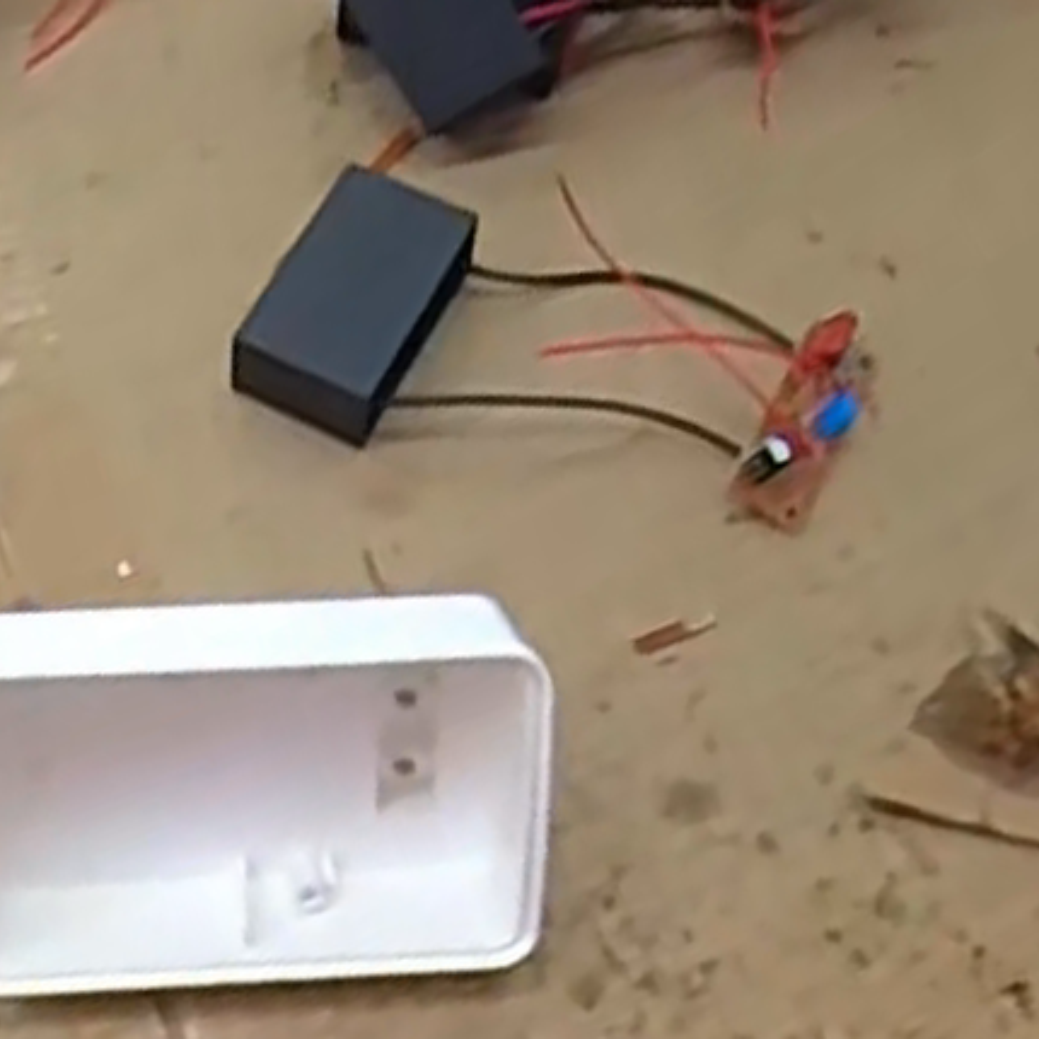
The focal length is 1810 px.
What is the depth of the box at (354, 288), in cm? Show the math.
Edge pixels: (420, 188), (285, 412)
True span ≈ 5.0 cm
Span in the image = sqrt((420 - 285)^2 + (412 - 188)^2) = 262 px
Distance from the camera = focal length * true span / span in the image = 1810 * 5.0 / 262 = 34.5 cm
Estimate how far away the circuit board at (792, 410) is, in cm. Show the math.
Edge pixels: (858, 313), (753, 518)
True span ≈ 4.3 cm
Span in the image = sqrt((858 - 753)^2 + (518 - 313)^2) = 230 px
Distance from the camera = focal length * true span / span in the image = 1810 * 4.3 / 230 = 33.8 cm
